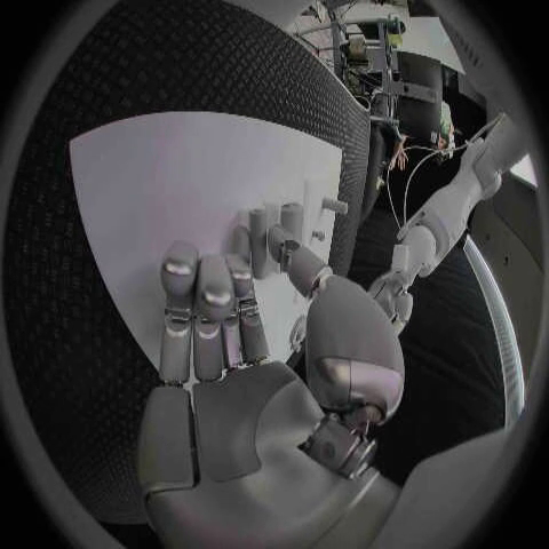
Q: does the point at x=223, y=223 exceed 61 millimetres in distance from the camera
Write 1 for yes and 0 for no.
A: 1
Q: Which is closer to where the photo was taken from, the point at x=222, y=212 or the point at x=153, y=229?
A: Looks like the point at x=153, y=229.
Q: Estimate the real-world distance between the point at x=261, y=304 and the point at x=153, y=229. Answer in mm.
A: Approximately 147 millimetres.
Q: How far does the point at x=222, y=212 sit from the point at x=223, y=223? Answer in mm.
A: That's roughly 8 millimetres.
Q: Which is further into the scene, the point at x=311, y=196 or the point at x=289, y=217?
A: That would be the point at x=311, y=196.
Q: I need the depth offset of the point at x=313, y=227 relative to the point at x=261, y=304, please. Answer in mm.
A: Around 47 millimetres deeper.
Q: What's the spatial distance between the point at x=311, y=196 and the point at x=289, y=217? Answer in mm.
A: It's about 101 millimetres.
